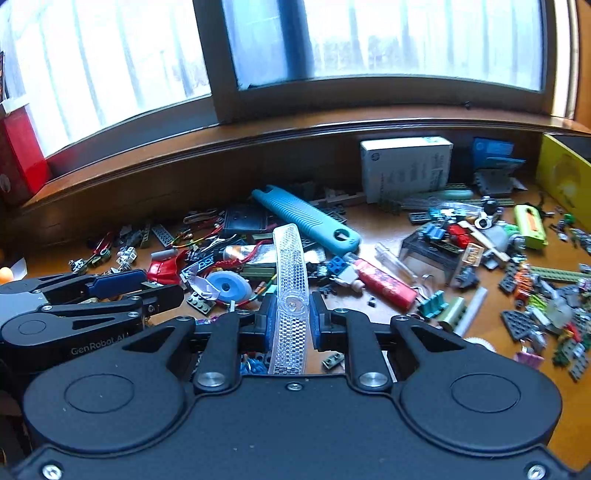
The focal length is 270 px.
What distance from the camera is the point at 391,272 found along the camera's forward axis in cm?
25.6

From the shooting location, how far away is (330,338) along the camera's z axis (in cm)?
8.9

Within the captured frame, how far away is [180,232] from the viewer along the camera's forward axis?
1.154 ft

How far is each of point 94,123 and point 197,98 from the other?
32.2 centimetres

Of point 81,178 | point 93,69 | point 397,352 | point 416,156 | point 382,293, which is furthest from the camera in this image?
point 93,69

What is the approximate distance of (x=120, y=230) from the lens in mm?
377

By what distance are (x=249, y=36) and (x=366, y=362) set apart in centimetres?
44.8

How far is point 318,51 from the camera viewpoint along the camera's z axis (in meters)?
0.37

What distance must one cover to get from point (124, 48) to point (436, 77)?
0.62m

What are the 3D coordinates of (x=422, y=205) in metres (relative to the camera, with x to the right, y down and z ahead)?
(0.163, -0.033, 0.320)

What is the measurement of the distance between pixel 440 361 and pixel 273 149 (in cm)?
31.6

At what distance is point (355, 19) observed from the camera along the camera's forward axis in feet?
1.12

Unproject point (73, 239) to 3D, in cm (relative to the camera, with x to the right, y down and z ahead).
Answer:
(-40.5, 1.5, 38.6)

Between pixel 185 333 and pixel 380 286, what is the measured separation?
19.2cm

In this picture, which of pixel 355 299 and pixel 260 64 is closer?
pixel 355 299

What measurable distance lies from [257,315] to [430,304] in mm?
172

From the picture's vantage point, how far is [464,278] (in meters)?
0.22

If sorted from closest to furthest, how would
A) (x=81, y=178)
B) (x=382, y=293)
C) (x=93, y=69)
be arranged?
(x=382, y=293)
(x=81, y=178)
(x=93, y=69)

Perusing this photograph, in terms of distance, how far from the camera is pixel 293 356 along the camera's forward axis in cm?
11.0

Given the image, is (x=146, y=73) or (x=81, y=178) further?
(x=146, y=73)

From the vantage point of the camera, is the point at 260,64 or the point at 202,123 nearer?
the point at 260,64

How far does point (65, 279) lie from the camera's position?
0.541ft

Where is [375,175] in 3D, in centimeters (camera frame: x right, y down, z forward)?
(10.2, -6.9, 32.6)
